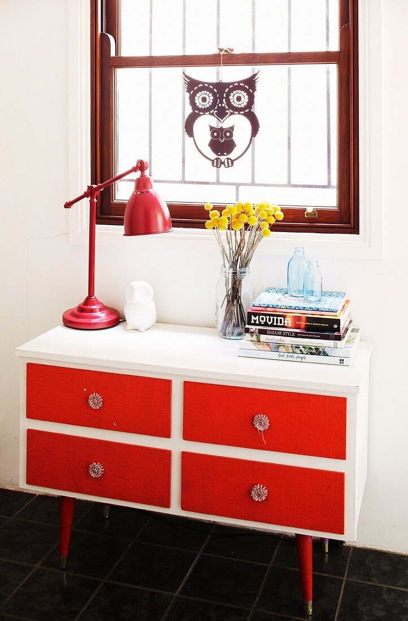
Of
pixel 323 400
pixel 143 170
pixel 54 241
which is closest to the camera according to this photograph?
pixel 323 400

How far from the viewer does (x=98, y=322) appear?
7.77ft

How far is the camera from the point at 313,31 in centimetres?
230

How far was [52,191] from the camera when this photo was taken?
8.49 ft

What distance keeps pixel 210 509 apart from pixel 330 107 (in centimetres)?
141

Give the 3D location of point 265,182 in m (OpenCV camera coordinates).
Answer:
(0.23, -0.47, 2.42)

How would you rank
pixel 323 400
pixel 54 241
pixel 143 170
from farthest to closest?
pixel 54 241
pixel 143 170
pixel 323 400

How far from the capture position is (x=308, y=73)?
2320 mm

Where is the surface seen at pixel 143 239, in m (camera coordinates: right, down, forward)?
(-0.23, -0.27, 2.50)

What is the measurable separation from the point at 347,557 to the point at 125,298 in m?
1.24

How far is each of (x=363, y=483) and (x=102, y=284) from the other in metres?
1.22

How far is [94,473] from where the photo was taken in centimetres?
213

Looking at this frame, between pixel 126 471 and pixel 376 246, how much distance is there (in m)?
1.11

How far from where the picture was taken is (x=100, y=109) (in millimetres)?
2525

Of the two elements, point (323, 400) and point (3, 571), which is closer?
point (323, 400)

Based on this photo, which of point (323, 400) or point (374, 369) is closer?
point (323, 400)

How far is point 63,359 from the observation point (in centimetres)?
211

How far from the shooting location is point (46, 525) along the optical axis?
8.39ft

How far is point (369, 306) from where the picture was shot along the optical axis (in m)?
2.30

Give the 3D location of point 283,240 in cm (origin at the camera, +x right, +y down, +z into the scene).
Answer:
(28, -25, 234)

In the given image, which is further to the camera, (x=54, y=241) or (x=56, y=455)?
(x=54, y=241)

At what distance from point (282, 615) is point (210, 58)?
6.21 ft

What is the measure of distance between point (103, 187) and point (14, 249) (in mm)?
596
